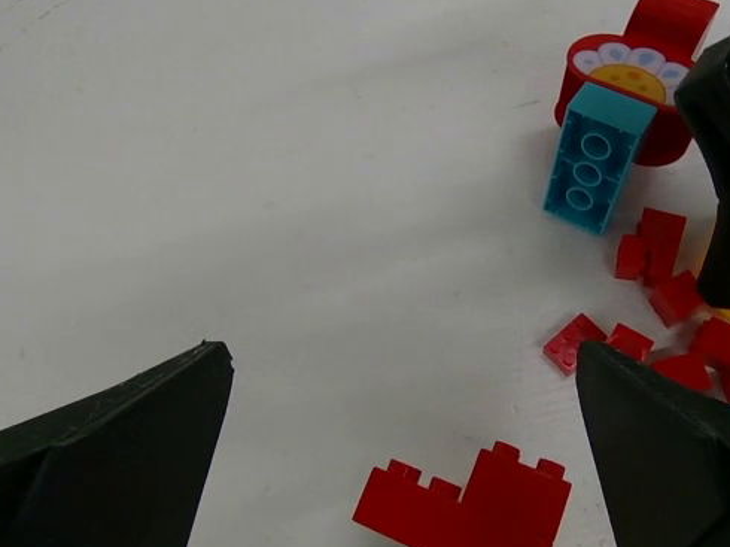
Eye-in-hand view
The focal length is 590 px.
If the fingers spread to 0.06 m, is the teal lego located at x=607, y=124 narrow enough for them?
Yep
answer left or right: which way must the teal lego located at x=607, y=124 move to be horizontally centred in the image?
Left
